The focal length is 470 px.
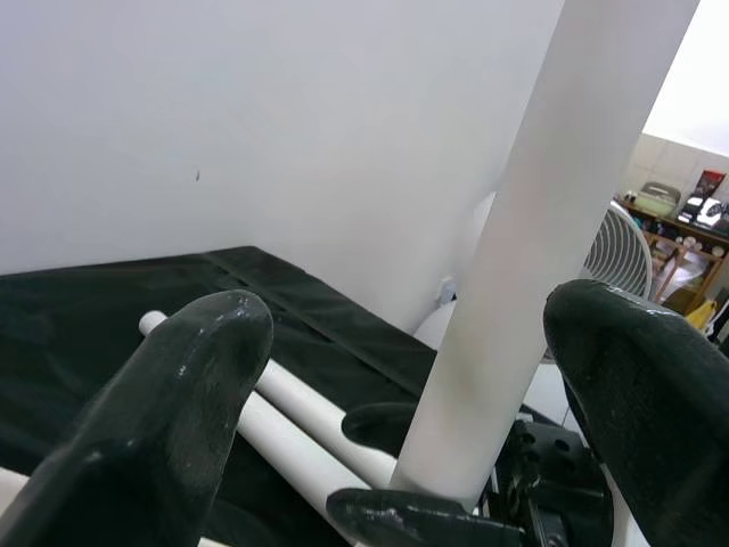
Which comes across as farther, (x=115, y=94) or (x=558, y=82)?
(x=115, y=94)

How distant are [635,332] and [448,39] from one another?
0.867m

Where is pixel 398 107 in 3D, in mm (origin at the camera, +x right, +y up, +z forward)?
(60, 284, 812)

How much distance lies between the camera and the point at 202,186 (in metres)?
0.586

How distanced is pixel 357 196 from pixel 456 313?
0.678 meters

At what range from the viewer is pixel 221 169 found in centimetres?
59.8

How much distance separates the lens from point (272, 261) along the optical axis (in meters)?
0.695

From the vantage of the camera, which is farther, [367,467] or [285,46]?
[285,46]

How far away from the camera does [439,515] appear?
18.1 cm

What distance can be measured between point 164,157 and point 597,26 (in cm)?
49.2

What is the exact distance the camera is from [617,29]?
0.439 feet

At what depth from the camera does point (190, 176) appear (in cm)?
56.5

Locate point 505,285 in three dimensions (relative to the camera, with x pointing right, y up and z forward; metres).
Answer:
(0.049, -0.006, 0.161)

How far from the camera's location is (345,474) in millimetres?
318

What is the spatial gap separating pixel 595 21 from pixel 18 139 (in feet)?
1.504

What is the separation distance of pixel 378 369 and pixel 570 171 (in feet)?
1.296

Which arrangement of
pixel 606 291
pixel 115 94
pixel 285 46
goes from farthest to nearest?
pixel 285 46 > pixel 115 94 > pixel 606 291

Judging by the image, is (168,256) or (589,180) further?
(168,256)

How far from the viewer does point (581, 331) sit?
87mm

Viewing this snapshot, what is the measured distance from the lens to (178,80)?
19.57 inches

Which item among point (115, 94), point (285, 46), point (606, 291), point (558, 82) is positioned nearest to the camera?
point (606, 291)

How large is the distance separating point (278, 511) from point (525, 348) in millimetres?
227

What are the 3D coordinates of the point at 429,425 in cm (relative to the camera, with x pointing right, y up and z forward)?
(2.7, -6.3, 18.6)
